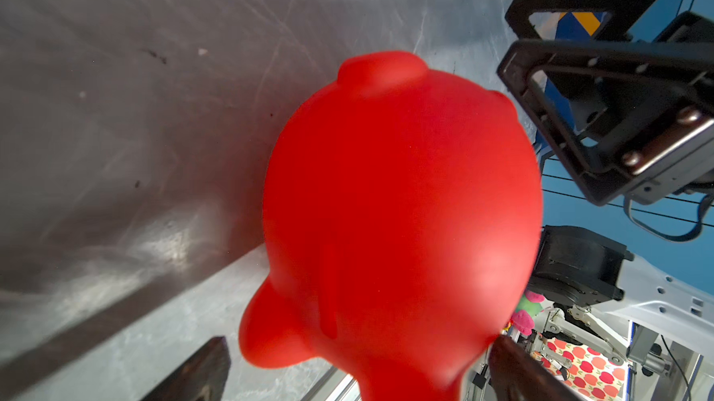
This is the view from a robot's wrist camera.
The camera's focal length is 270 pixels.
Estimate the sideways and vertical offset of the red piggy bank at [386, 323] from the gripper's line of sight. right: 0.7 cm, up: 2.4 cm
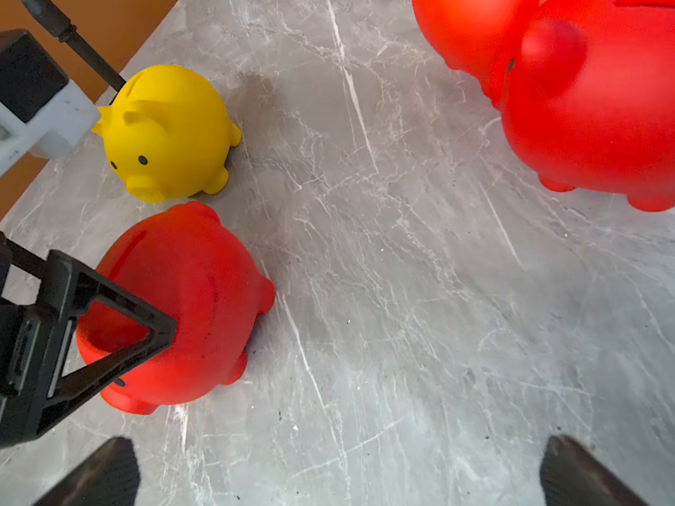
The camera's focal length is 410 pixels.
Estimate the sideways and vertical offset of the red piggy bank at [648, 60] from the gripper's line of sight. right: 12.9 cm, up: 6.8 cm
